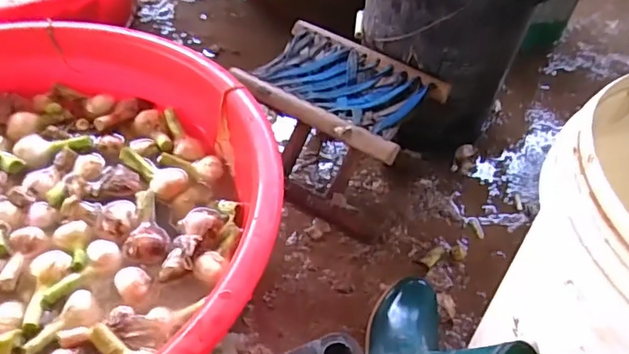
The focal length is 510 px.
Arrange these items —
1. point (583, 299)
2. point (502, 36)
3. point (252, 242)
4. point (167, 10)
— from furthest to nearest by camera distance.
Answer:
1. point (167, 10)
2. point (502, 36)
3. point (252, 242)
4. point (583, 299)

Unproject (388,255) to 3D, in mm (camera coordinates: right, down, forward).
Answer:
(110, 116, 757)

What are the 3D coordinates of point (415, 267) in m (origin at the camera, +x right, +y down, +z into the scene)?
(0.147, 0.132, 0.745)

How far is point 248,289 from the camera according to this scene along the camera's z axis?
48.8 centimetres

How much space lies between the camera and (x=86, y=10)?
931 millimetres

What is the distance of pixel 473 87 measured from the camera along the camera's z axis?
0.828 metres

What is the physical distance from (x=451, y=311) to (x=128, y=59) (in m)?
0.610

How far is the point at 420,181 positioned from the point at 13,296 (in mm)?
602

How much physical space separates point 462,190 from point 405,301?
27.7cm

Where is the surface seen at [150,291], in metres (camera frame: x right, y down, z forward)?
(-0.185, 0.130, 0.581)

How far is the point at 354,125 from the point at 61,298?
40.5 cm

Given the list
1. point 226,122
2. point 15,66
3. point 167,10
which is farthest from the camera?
point 167,10

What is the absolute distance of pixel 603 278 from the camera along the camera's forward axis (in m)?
0.327

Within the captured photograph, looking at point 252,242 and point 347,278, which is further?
point 347,278

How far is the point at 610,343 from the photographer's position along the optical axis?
0.339 meters

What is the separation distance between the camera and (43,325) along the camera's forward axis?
1.777ft

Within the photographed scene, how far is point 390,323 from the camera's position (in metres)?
0.619

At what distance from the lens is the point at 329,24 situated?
3.481 feet

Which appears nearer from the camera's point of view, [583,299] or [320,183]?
[583,299]

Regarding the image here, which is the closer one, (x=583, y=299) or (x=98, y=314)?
(x=583, y=299)

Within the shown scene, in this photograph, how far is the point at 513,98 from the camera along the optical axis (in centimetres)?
104.3

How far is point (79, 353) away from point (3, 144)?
13.63 inches

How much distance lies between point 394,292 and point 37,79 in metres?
0.753
